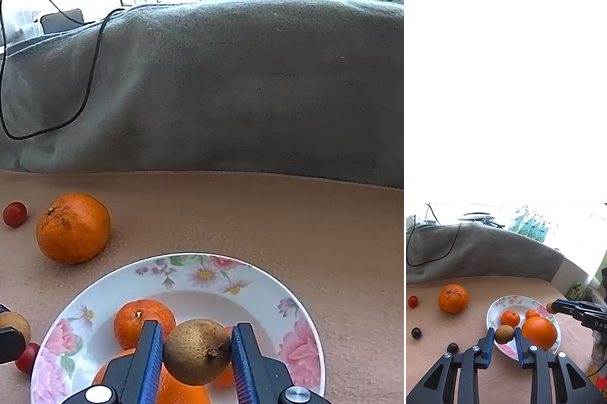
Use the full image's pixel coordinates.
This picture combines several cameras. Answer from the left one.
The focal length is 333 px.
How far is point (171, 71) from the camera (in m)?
0.269
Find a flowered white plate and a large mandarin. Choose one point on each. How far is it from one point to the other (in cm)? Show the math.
Flowered white plate: at (293, 339), depth ≈ 18.6 cm
Large mandarin: at (73, 228), depth ≈ 27.6 cm
Difference in the image plane ≈ 17.9 cm
Depth difference = 27.6 - 18.6 = 9.0 cm
Total distance = sqrt(difference in the image plane^2 + depth difference^2) = sqrt(17.9^2 + 9.0^2) = 20.0 cm
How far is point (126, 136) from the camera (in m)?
0.333
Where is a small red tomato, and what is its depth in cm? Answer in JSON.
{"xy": [15, 214], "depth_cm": 36.7}
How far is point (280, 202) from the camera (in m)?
0.306
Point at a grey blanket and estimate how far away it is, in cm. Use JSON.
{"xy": [272, 86], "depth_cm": 25.5}
